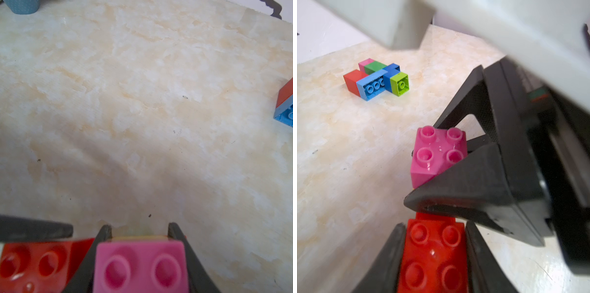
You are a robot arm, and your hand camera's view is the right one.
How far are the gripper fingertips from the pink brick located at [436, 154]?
43 millimetres
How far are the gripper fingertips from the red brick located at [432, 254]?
15 millimetres
